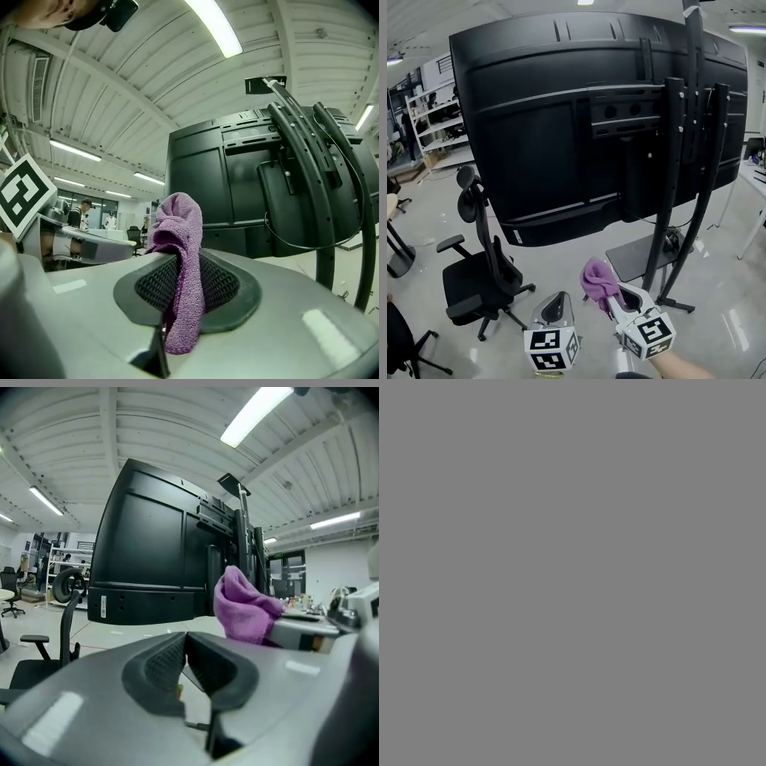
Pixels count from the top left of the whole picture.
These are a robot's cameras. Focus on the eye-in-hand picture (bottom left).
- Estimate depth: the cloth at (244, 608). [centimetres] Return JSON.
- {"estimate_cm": 12.1}
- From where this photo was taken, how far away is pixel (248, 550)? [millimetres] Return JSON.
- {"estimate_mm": 453}
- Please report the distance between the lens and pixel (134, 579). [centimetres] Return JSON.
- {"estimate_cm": 31.4}
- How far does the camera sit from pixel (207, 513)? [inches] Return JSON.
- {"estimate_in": 15.5}
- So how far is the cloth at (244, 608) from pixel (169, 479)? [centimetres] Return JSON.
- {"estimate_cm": 57.9}
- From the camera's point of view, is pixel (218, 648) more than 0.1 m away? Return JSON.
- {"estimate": false}
